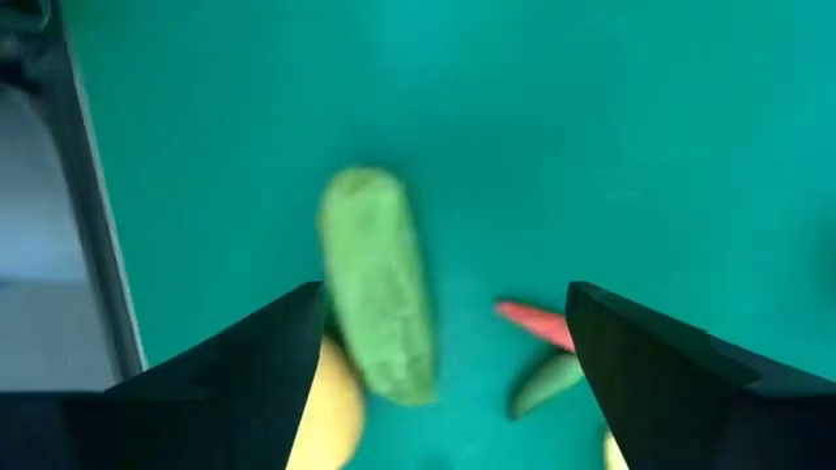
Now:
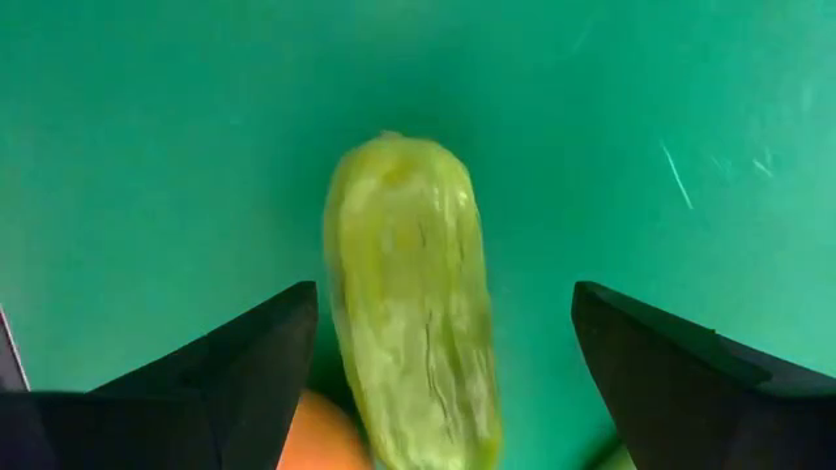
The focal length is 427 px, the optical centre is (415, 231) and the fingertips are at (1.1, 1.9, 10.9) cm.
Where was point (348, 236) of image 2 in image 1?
[330, 222]
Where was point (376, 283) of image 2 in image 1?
[346, 248]
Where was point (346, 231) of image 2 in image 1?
[330, 219]
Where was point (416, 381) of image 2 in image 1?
[371, 305]
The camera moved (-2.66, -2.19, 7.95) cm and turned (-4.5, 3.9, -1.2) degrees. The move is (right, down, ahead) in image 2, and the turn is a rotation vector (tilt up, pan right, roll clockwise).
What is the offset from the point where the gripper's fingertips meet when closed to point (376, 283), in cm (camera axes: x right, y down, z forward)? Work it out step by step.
Same point in image 1: (346, 248)
Lens distortion: small
Corrected for the turn = (346, 248) rotated by (4.5, -3.9, 1.2) degrees = (316, 213)
Shift in y = 213 - 283 = -70 px
Pixels from centre = 213 - 231 = -18 px
Depth = (focal length * move down - pixels from centre * move ahead) / shift = (427 * (-2.19) - (-18) * 7.95) / (-70) = (-935.13 - (-143.1)) / (-70) = -792.03 / (-70) = 11.3 cm
Right of the camera = (x - centre x) * depth / focal length = (376 - 415) * 11.3 / 427 = -1.0 cm
Down from the camera = (y - centre y) * depth / focal length = (283 - 231) * 11.3 / 427 = 1.4 cm
Offset = (right, down, depth) - fingertips = (-1.0, 1.4, 11.3) - (1.1, 1.9, 10.9) = (-2.1, -0.5, 0.4) cm
Between the fingers? maybe
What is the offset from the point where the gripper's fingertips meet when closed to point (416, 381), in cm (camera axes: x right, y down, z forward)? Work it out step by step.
Same point in image 1: (371, 305)
Lens distortion: small
Corrected for the turn = (371, 305) rotated by (4.5, -3.9, 1.2) degrees = (341, 270)
Shift in y = 270 - 381 = -111 px
Pixels from centre = 270 - 231 = 39 px
Depth = (focal length * move down - pixels from centre * move ahead) / shift = (427 * (-2.19) - 39 * 7.95) / (-111) = (-935.13 - 310.05) / (-111) = -1245.18 / (-111) = 11.2 cm
Right of the camera = (x - centre x) * depth / focal length = (416 - 415) * 11.2 / 427 = 0.0 cm
Down from the camera = (y - centre y) * depth / focal length = (381 - 231) * 11.2 / 427 = 3.9 cm
Offset = (right, down, depth) - fingertips = (0.0, 3.9, 11.2) - (1.1, 1.9, 10.9) = (-1.1, 2.0, 0.3) cm
Between the fingers? no
